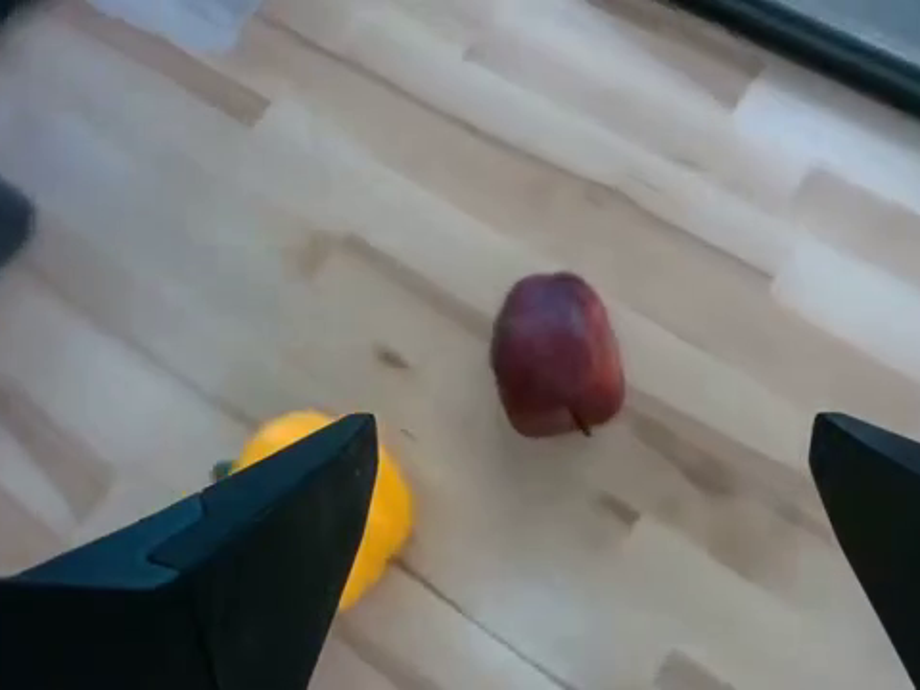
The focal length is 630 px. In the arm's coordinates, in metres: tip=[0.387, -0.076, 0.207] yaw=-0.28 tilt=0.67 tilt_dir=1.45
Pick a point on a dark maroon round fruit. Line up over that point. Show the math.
Dark maroon round fruit: pixel (558, 355)
Spot straight below the gripper: (623, 509)
Error right in the image: about -0.025 m
Error up in the image: about 0.061 m
Image right, in the arm's axes = (cos(yaw), sin(yaw)) = (cos(-0.28), sin(-0.28)) = (0.961, -0.276)
Image up, in the arm's axes = (-sin(yaw), cos(yaw)) = (0.276, 0.961)
Move = error right * image right + error up * image up = -0.025 * (0.961, -0.276) + 0.061 * (0.276, 0.961) = (-0.007, 0.066) m
Target = tip + move = (0.387, -0.076) + (-0.007, 0.066) = (0.380, -0.010) m
Length of the move = sqrt((-0.007)^2 + 0.066^2) = 0.066 m
Lined up already (within 0.02 m)? 0.066 >= 0.02, so no
